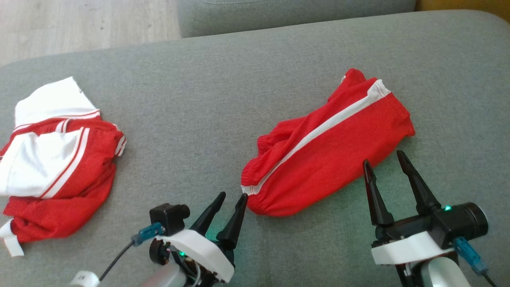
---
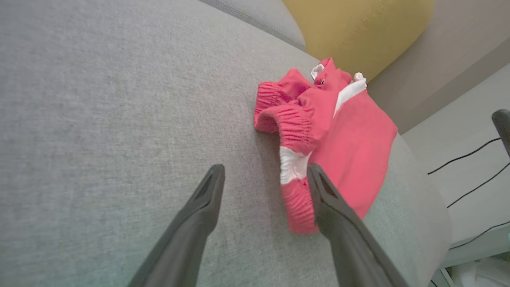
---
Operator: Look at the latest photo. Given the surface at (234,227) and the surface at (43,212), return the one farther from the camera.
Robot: the surface at (234,227)
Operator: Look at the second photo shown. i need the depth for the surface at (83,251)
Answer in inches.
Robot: 3.6 inches
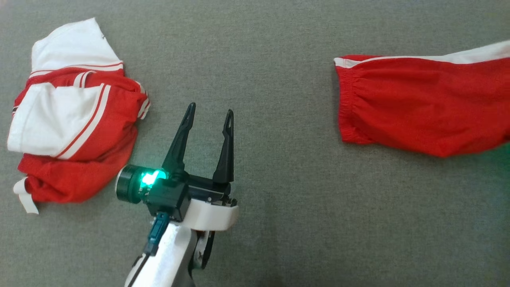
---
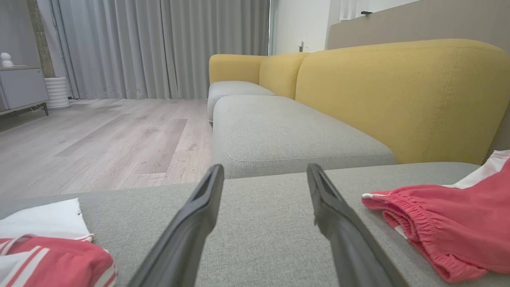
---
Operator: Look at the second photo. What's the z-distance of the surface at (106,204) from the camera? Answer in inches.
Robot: 4.1 inches
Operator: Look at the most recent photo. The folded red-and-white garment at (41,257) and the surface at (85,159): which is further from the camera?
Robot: the surface at (85,159)
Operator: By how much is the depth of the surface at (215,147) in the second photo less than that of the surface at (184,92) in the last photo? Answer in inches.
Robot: 129.5 inches
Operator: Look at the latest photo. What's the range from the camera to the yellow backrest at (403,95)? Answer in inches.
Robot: 26.7 inches
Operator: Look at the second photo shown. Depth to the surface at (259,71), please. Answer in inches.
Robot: 11.2 inches
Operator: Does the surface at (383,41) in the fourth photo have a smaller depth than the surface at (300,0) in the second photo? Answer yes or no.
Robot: no
